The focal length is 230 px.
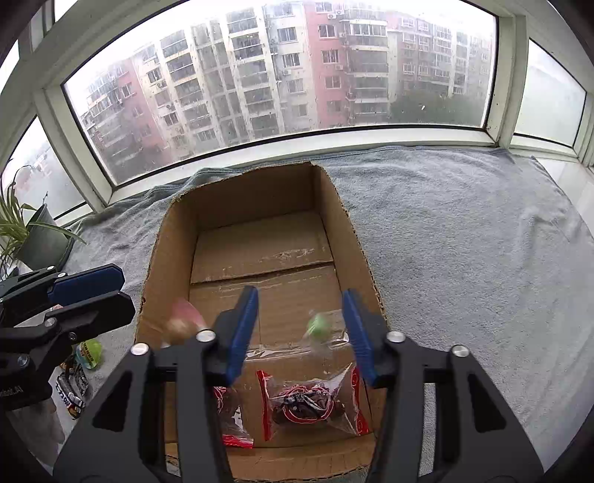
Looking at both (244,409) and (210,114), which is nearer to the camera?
(244,409)

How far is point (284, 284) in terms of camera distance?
0.207 m

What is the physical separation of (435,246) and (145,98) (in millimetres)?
465

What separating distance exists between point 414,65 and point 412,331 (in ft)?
1.266

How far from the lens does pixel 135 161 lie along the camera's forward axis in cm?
34.4

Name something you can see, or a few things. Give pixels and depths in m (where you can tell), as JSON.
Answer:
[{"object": "green sweet", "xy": [318, 327], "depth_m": 0.176}, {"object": "open cardboard box", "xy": [256, 197], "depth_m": 0.248}, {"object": "potted plant", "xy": [33, 238]}, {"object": "blanket", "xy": [464, 242], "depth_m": 0.208}]

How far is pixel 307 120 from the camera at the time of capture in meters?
0.343

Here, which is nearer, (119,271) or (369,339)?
(369,339)

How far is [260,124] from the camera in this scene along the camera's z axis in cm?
34.0

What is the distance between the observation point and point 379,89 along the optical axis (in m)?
0.303

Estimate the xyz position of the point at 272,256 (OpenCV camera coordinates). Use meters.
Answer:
(-0.026, 0.022, 0.229)

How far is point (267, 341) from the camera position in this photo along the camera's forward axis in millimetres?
174

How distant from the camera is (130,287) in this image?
0.226 meters

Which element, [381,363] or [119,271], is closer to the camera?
[381,363]

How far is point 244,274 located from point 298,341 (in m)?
0.086

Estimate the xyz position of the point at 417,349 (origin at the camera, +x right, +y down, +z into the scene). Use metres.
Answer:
(0.044, 0.042, 0.068)

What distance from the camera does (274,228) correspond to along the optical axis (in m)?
0.253

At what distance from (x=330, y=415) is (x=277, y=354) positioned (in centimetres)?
7.0
